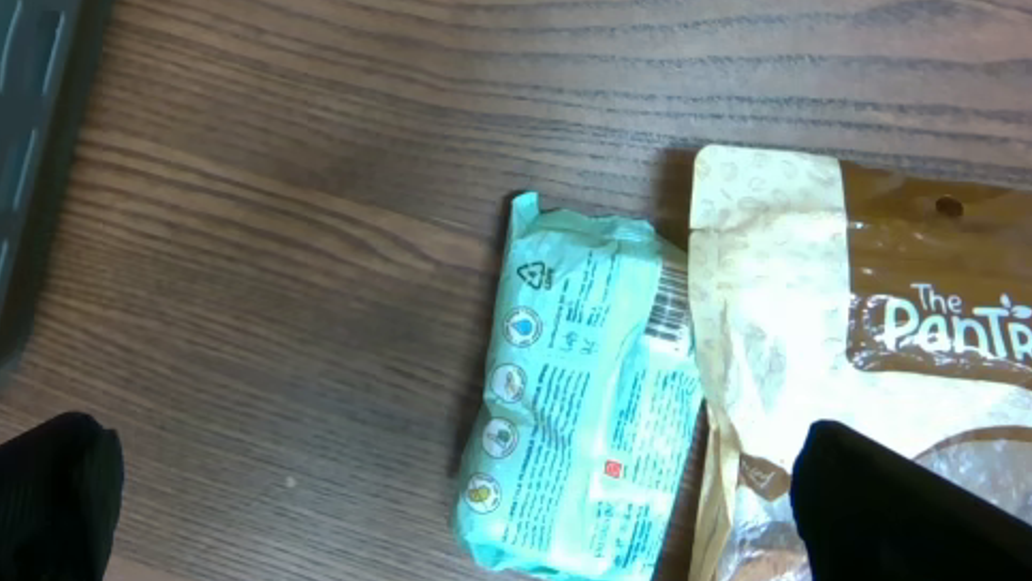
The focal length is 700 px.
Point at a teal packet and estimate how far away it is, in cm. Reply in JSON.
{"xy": [584, 387], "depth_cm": 22.6}
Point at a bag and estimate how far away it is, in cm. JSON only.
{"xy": [958, 359], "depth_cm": 18.9}
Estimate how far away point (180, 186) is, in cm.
25.6
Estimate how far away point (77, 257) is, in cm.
26.1
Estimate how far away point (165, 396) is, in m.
0.26
